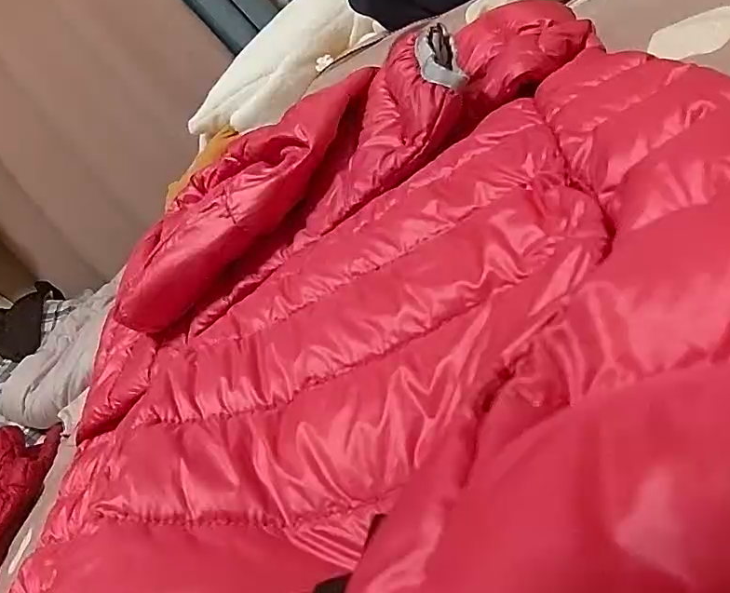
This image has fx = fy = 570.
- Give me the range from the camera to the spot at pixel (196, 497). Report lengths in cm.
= 15.3
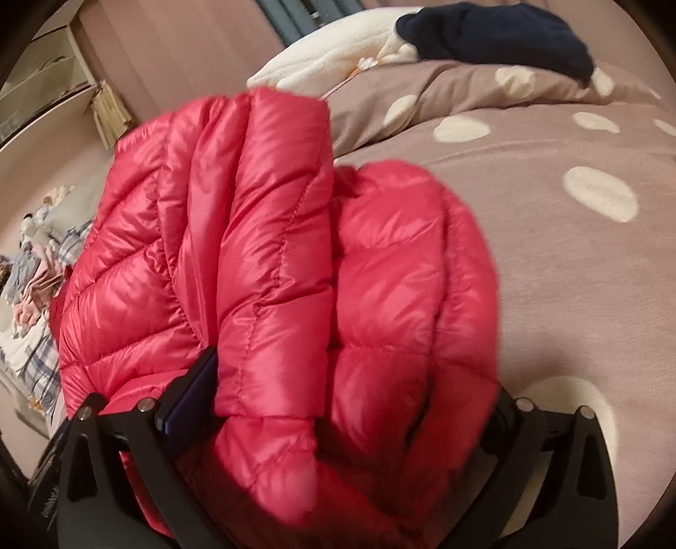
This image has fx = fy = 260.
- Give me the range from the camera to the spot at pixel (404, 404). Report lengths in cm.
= 7.0
